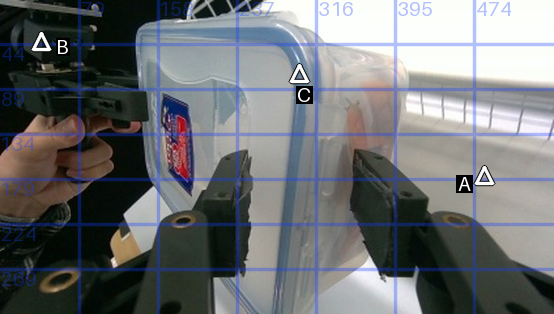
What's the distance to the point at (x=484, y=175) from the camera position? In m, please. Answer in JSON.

{"answer_m": 0.287}

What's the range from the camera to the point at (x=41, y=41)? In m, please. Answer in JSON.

{"answer_m": 0.228}

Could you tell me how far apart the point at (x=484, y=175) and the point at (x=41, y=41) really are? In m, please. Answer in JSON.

{"answer_m": 0.421}

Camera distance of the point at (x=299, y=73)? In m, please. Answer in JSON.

{"answer_m": 0.082}

